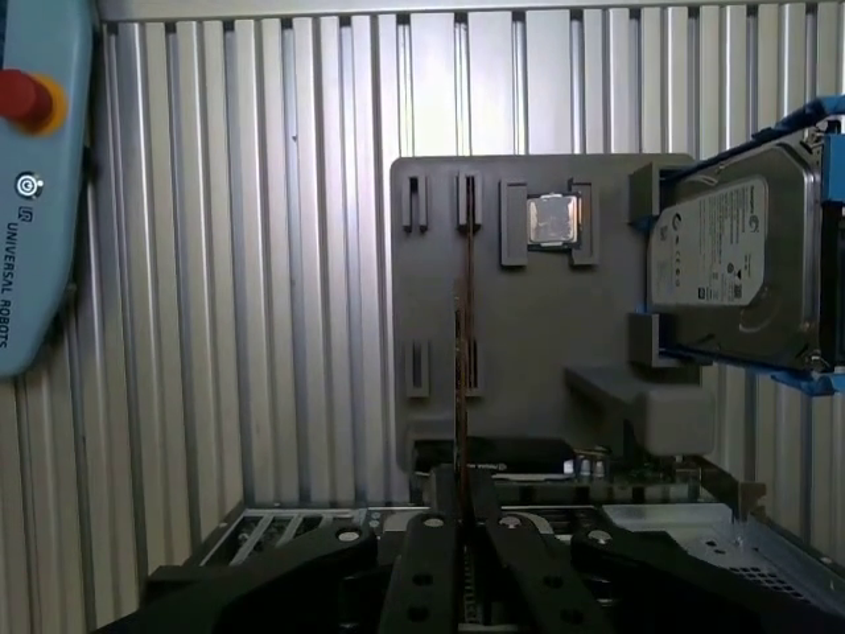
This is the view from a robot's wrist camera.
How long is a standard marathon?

A standard marathon is 42.195 kilometres long.

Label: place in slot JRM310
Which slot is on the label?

Slot JRM310

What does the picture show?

A robot gripper is over computer parts, with a grey holder plate, a square chip, a hard drive in a blue-edged frame and a light blue control unit with a red button nearby.

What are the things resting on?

They are on a ridged, silvery metal work surface.

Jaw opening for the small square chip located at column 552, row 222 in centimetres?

3.4

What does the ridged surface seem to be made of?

It seems to be made of silvery metal.

